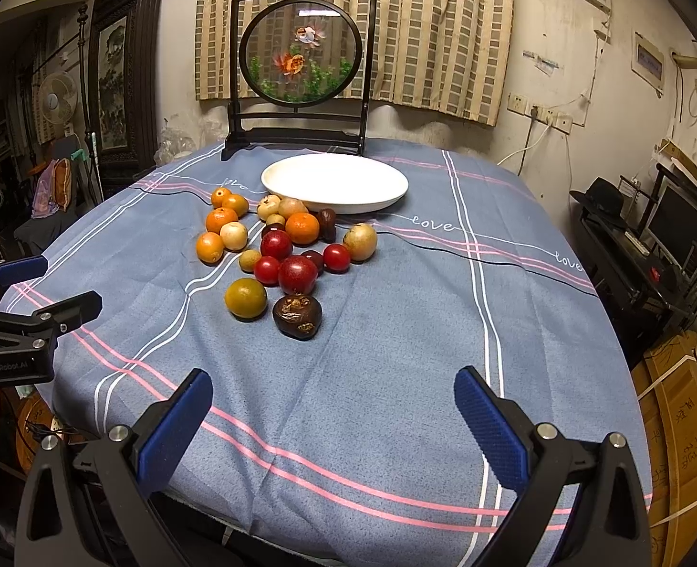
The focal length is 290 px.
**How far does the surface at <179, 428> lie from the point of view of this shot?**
7.1 centimeters

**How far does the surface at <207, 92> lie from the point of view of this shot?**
115.5 centimeters

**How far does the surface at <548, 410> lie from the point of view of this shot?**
20.9 centimeters

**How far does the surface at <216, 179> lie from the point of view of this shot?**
53.1 centimeters

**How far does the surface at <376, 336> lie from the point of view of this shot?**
26.6 centimeters

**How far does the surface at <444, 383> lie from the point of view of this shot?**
22.9 centimeters

